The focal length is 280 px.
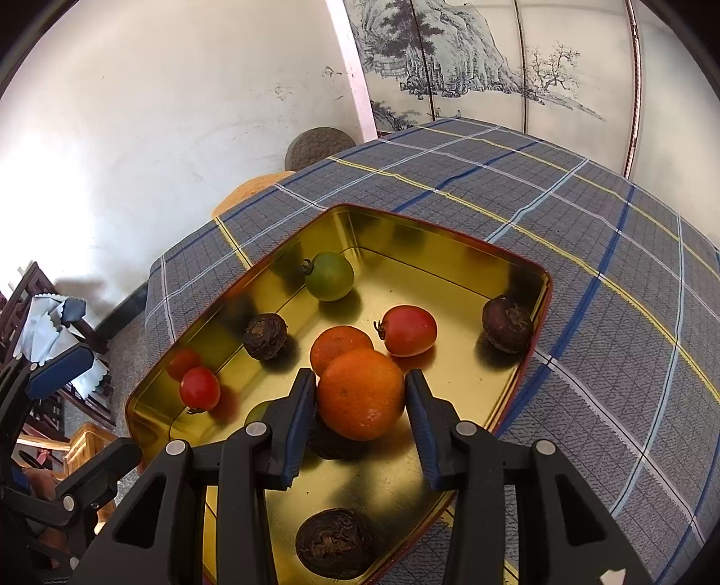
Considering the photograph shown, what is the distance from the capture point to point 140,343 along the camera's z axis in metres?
1.247

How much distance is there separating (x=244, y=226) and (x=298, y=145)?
127.3cm

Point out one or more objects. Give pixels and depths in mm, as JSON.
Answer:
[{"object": "red tomato", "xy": [410, 330], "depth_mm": 155}, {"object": "big orange", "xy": [360, 394], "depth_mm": 101}]

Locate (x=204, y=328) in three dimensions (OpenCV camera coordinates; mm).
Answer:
(-106, 16, 171)

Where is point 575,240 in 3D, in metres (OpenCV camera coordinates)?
(0.213, -0.063, 0.203)

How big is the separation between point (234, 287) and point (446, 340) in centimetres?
14.7

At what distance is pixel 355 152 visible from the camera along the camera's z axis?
17.01 inches

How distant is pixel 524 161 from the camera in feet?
1.057

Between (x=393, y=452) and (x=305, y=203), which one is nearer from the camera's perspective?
(x=393, y=452)

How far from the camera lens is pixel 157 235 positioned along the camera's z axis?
1240 millimetres

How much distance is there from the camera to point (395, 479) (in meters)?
0.125

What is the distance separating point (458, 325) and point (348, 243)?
0.385 feet

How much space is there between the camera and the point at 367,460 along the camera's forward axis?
0.442 feet

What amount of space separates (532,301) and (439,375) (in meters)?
0.076

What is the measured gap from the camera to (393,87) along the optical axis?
113.1 centimetres

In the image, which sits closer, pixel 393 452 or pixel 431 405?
pixel 431 405

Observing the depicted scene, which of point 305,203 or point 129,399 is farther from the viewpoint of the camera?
point 305,203

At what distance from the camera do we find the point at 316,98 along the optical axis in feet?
4.173
